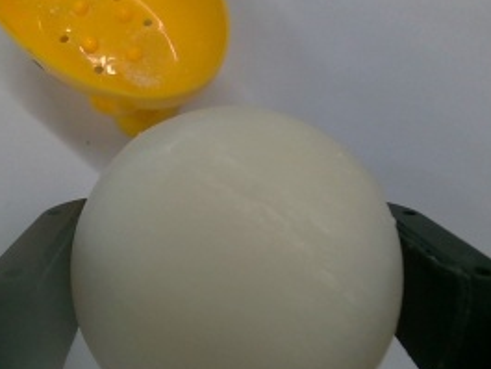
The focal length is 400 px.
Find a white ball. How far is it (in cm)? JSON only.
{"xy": [238, 267], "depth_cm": 6.8}
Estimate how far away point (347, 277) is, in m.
0.068
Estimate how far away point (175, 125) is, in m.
0.077
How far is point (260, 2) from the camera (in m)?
0.209
